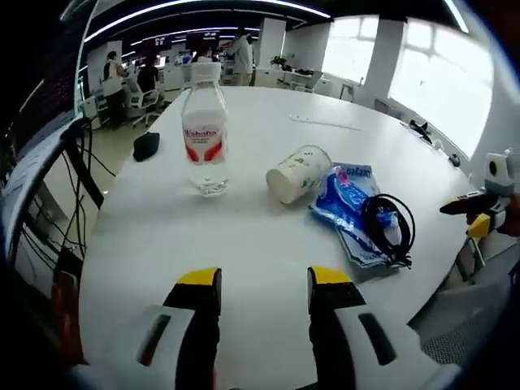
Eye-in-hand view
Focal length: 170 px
**Viewing this image upside down (turned, not mirrored), which side of the paper cup is the bottle located at x=205, y=114 on, right or left?**
Right

**If a scanner read this picture from top to bottom, which of the paper cup or the bottle located at x=205, y=114 would get scanned first?**
The bottle

**Spin the picture a full turn in its own plane. Which side of the bottle located at x=205, y=114 is the paper cup on then, left or right?**
Right

**Cropping in from just one edge, from which edge, top or bottom, would the bottle located at x=205, y=114 survive longer than the paper cup?**
Bottom

